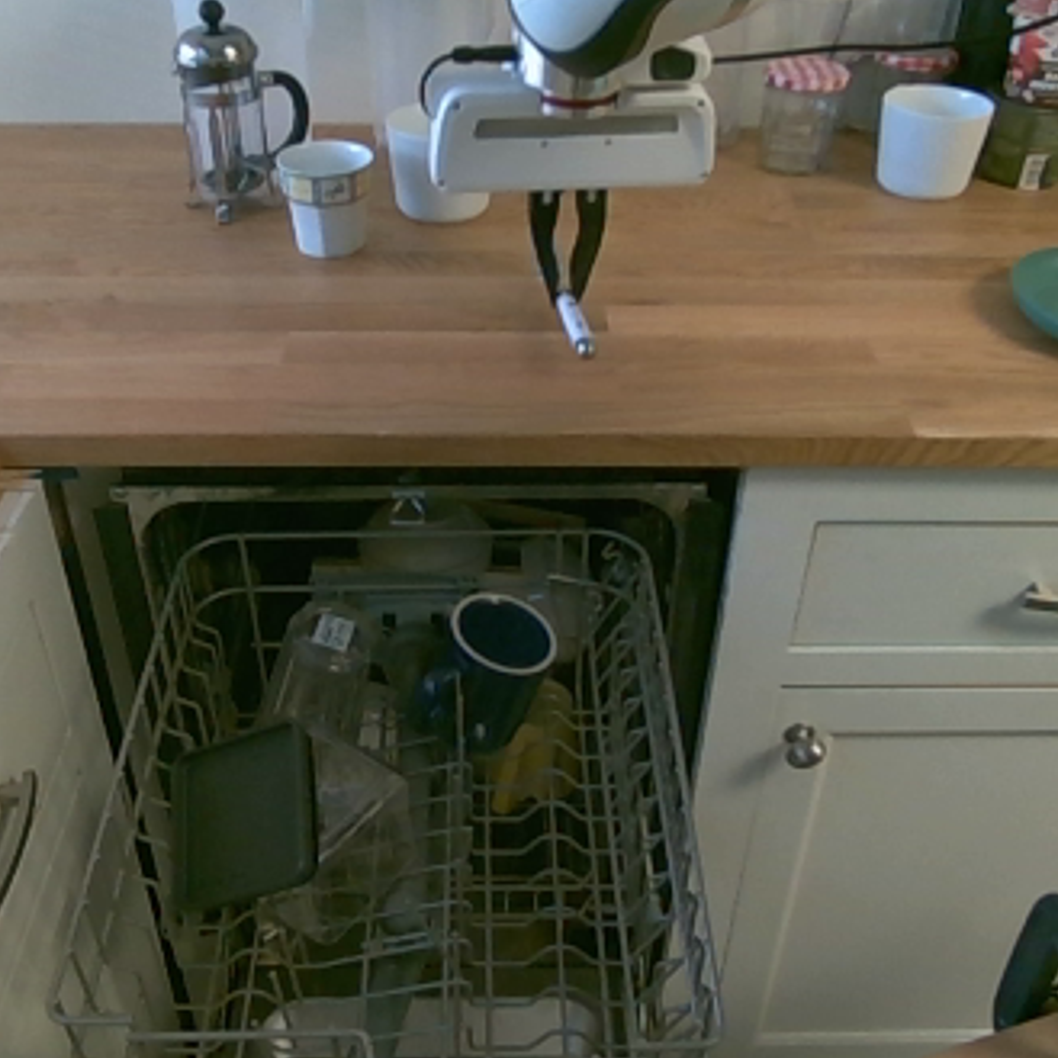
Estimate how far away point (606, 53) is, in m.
0.694
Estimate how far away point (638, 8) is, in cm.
66.7
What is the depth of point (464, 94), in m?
0.856
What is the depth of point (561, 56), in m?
0.705
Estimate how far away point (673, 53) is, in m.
0.833
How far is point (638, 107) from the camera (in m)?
0.867
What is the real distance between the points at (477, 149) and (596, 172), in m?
0.086
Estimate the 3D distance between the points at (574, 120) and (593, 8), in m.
0.199
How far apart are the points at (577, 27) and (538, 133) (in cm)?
19.3
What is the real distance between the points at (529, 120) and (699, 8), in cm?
18.0
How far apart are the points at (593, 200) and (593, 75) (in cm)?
20.7
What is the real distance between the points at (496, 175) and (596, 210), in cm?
8.1
